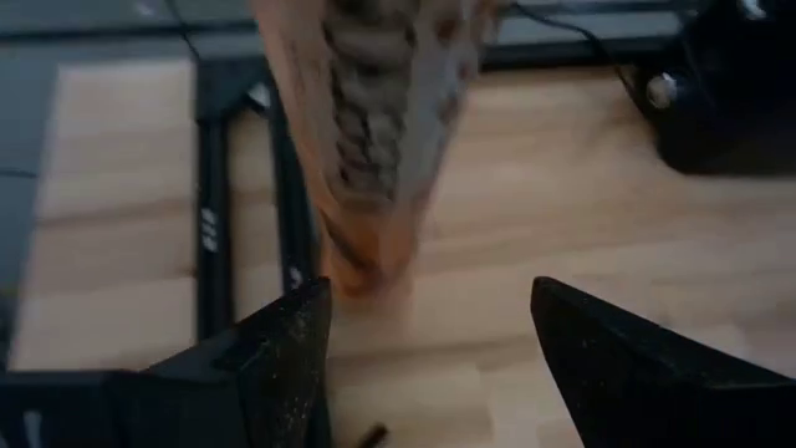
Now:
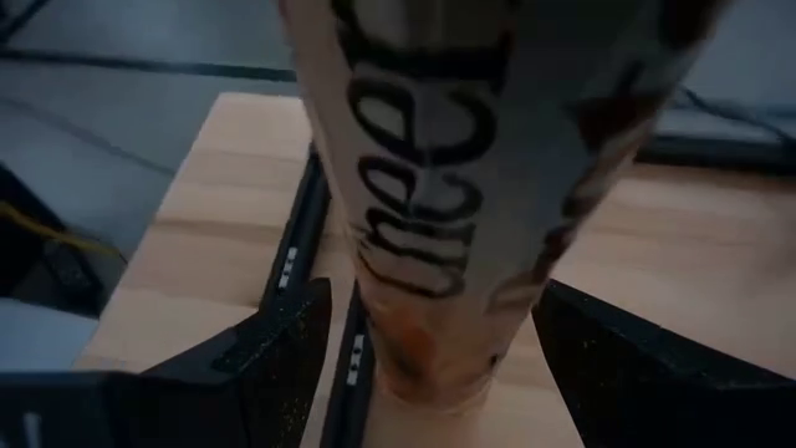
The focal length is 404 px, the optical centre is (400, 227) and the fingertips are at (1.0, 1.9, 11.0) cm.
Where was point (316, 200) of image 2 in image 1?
[216, 160]
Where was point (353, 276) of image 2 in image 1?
[278, 218]
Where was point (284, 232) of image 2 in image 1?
[191, 198]
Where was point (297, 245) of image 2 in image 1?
[210, 206]
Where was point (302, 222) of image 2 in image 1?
[208, 184]
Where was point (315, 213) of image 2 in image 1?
[218, 173]
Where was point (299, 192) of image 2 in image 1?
[194, 157]
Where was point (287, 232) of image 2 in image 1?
[195, 197]
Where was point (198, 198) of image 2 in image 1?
[82, 189]
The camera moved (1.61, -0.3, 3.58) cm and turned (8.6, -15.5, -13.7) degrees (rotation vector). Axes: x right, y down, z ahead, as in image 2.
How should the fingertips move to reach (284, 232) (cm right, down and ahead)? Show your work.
Same point in image 1: (191, 198)
Lens distortion: small
Without the rotation = (191, 198) rotated by (-8.6, 15.5, 13.7) degrees = (320, 227)
Disparity in x = 320 - 284 = 36 px
Pixels from centre = 320 - 400 = -80 px
Depth = (focal length · move right - pixels from centre · move ahead) / disparity = (404 · 1.61 - (-80) · 3.58) / 36 = (650.44 - (-286.4)) / 36 = 936.84 / 36 = 26.0 cm
Right of the camera = (x - centre x) · depth / focal length = (284 - 400) · 26.0 / 404 = -7.5 cm
Down from the camera = (y - centre y) · depth / focal length = (232 - 227) · 26.0 / 404 = 0.3 cm
From the fingertips = (right, down, depth) - fingertips = (-7.5, 0.3, 26.0) - (1.0, 1.9, 11.0) = (-8.5, -1.6, 15.0) cm
Between the fingers? no
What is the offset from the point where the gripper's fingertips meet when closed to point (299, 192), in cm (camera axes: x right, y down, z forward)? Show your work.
Same point in image 1: (194, 157)
Lens distortion: small
Without the rotation = (194, 157) rotated by (-8.6, 15.5, 13.7) degrees = (332, 192)
Disparity in x = 332 - 299 = 33 px
Pixels from centre = 332 - 400 = -68 px
Depth = (focal length · move right - pixels from centre · move ahead) / disparity = (404 · 1.61 - (-68) · 3.58) / 33 = (650.44 - (-243.44)) / 33 = 893.88 / 33 = 27.1 cm
Right of the camera = (x - centre x) · depth / focal length = (299 - 400) · 27.1 / 404 = -6.8 cm
Down from the camera = (y - centre y) · depth / focal length = (192 - 227) · 27.1 / 404 = -2.3 cm
From the fingertips = (right, down, depth) - fingertips = (-6.8, -2.3, 27.1) - (1.0, 1.9, 11.0) = (-7.8, -4.2, 16.1) cm
Between the fingers? no
